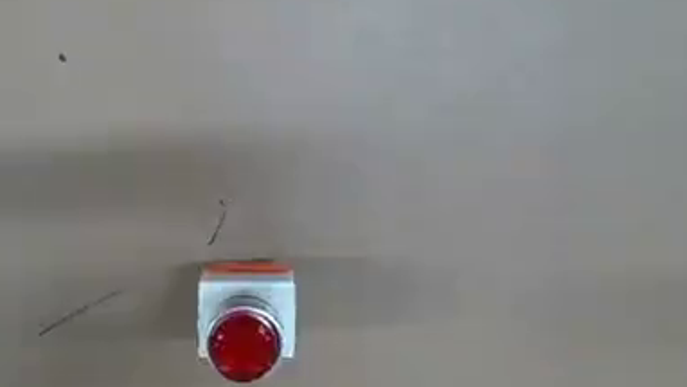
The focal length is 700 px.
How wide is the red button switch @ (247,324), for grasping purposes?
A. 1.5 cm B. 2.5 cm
B
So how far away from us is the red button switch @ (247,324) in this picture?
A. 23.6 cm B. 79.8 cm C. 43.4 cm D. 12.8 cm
A
